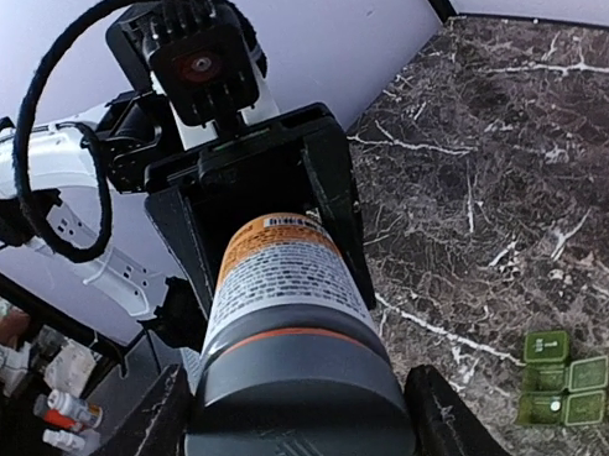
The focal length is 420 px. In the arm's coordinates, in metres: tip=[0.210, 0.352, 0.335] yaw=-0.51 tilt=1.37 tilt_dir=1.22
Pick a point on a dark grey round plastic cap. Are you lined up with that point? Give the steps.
Dark grey round plastic cap: pixel (310, 402)
Spot straight below the gripper: (301, 388)
Error right in the image ≈ 0.013 m
Error up in the image ≈ -0.010 m
Image right, in the arm's axes = (cos(yaw), sin(yaw)) = (cos(-0.51), sin(-0.51)) = (0.873, -0.488)
Image up, in the arm's axes = (-sin(yaw), cos(yaw)) = (0.488, 0.873)
Move = error right × image right + error up × image up = 0.013 × (0.873, -0.488) + (-0.010) × (0.488, 0.873) = (0.006, -0.015) m
Target = tip + move = (0.210, 0.352) + (0.006, -0.015) = (0.216, 0.337) m
Distance to move = √(0.006² + (-0.015)²) = 0.016 m
Lined up (within 0.02 m)? 0.016 < 0.02, so yes
